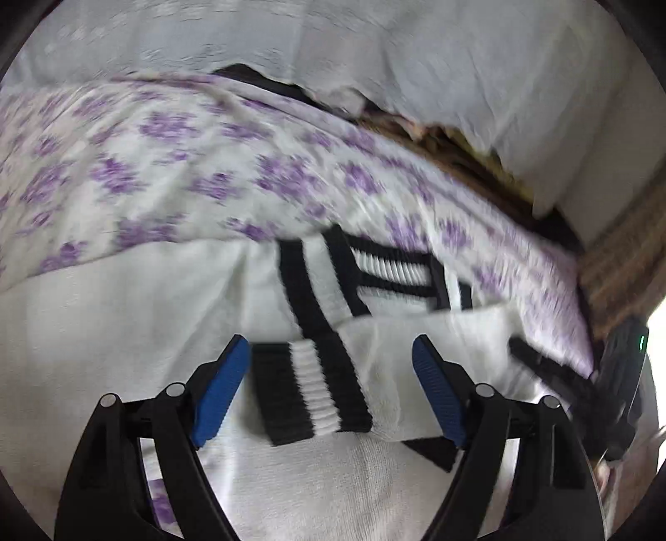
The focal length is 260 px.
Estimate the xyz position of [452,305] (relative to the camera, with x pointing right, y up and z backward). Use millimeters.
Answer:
(132, -34, -254)

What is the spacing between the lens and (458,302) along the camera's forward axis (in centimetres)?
26.2

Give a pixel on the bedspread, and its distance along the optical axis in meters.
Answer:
[167, 167], 0.197 meters

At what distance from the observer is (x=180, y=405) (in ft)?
0.207

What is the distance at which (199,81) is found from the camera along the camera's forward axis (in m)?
0.281

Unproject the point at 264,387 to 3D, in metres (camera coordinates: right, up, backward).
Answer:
(-0.037, -0.063, -0.131)

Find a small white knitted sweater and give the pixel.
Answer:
[104,316]

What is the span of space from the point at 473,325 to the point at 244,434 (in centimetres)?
24.1

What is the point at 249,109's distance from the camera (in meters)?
0.283

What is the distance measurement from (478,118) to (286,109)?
1.303 feet

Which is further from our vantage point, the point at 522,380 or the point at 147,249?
the point at 522,380

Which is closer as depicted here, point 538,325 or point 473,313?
point 473,313

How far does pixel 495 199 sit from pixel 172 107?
28.74 inches

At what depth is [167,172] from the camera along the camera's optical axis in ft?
0.642

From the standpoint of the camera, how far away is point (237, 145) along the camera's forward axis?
0.819ft

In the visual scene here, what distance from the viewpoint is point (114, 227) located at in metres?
0.145

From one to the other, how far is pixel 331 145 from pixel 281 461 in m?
0.329

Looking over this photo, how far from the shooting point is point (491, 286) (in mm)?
328

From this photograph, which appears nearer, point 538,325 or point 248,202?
point 248,202
